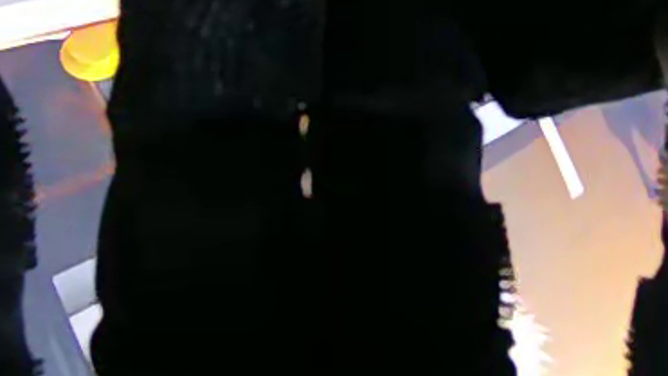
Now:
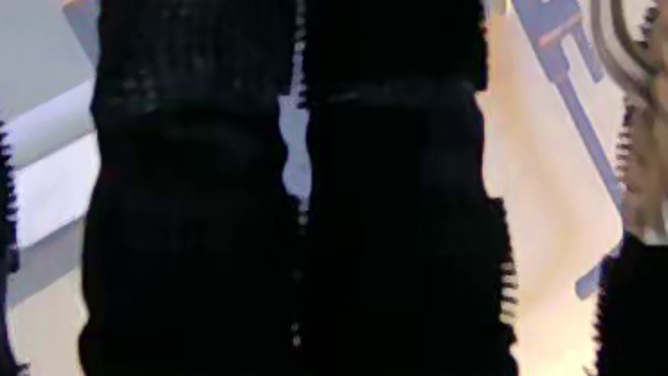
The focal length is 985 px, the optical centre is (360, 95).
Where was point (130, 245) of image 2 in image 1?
on the gripper
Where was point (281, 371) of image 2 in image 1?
on the gripper
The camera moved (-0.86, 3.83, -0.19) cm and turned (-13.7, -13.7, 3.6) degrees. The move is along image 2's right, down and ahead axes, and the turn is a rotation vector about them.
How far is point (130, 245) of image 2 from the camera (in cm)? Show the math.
In image 1: it moves with the camera, so can't triangulate
Estimated depth ≈ 9.5 cm
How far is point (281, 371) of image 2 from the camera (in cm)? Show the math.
In image 1: it moves with the camera, so can't triangulate
Estimated depth ≈ 9.4 cm
